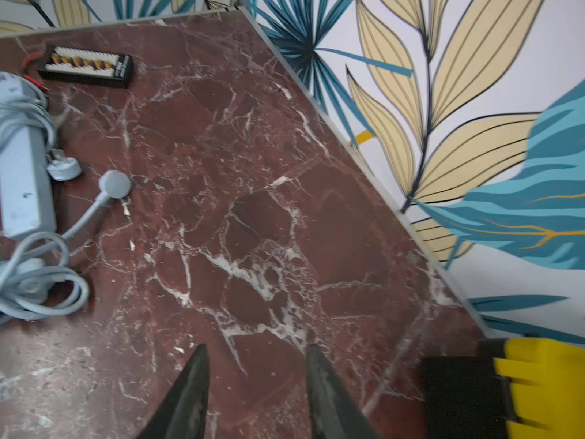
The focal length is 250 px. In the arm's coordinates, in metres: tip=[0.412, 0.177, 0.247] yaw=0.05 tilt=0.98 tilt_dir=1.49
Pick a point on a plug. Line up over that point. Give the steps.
Plug: at (64, 169)
Where the gripper would land: (221, 360)
Error right in the image ≈ -0.237 m
Error up in the image ≈ 0.215 m
Image right, in the arm's axes = (cos(yaw), sin(yaw)) = (cos(0.05), sin(0.05)) = (0.999, 0.050)
Image up, in the arm's axes = (-sin(yaw), cos(yaw)) = (-0.050, 0.999)
Move = error right * image right + error up * image up = -0.237 * (0.999, 0.050) + 0.215 * (-0.050, 0.999) = (-0.248, 0.203) m
New position = tip + move = (0.412, 0.177) + (-0.248, 0.203) = (0.164, 0.380) m
Distance to move = sqrt((-0.248)^2 + 0.203^2) = 0.320 m
Lined up to begin with (within 0.02 m)? 0.320 >= 0.02, so no
